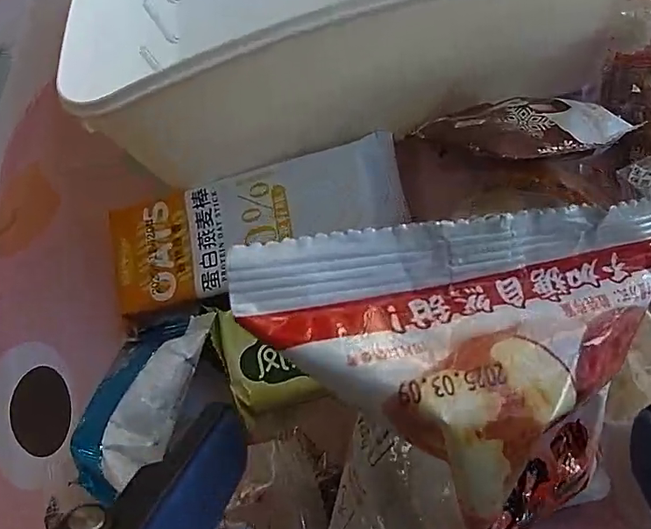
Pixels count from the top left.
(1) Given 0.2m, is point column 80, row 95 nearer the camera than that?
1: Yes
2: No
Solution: 1
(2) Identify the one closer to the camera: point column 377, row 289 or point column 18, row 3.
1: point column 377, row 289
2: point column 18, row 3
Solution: 1
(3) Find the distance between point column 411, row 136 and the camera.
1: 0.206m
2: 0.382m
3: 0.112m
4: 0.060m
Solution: 1
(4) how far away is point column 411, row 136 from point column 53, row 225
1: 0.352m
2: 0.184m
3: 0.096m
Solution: 2
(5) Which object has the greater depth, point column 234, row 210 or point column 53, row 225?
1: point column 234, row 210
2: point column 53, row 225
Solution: 2
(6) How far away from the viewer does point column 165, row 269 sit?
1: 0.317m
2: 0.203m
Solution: 2
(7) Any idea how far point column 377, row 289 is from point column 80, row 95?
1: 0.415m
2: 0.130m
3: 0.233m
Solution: 2
